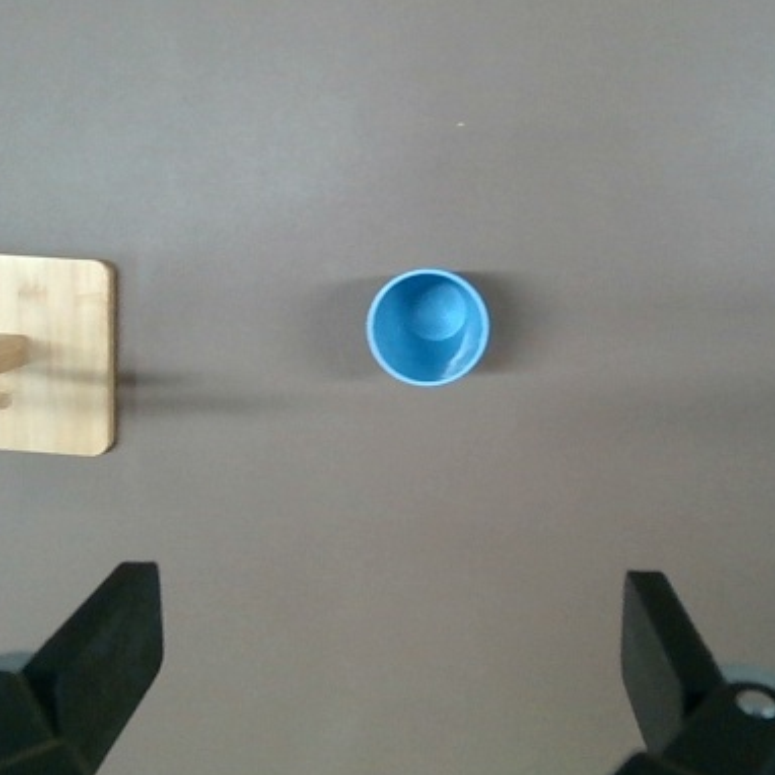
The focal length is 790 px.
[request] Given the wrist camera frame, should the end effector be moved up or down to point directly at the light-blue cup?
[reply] Up
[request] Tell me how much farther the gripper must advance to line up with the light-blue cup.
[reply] About 44.6 centimeters
